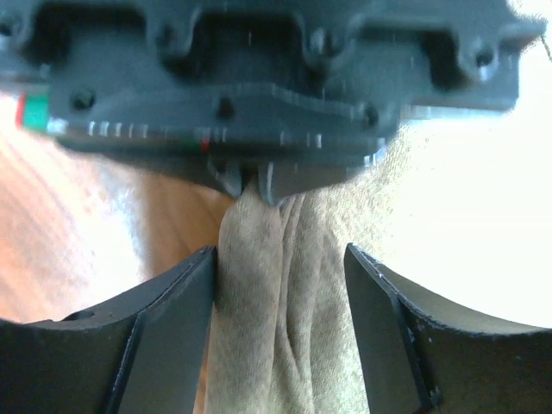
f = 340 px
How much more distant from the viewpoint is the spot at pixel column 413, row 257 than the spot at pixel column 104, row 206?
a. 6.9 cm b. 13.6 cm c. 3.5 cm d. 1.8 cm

c

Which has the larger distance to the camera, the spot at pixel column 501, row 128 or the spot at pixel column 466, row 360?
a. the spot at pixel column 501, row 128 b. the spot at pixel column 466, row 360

a

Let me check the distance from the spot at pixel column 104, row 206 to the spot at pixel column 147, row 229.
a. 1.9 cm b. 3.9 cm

a

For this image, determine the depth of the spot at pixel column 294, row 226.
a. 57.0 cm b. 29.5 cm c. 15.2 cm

c

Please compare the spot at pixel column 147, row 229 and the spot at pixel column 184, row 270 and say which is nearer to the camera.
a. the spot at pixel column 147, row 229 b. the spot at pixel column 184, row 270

b

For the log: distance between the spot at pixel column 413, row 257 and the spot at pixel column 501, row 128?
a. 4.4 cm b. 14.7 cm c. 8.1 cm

c

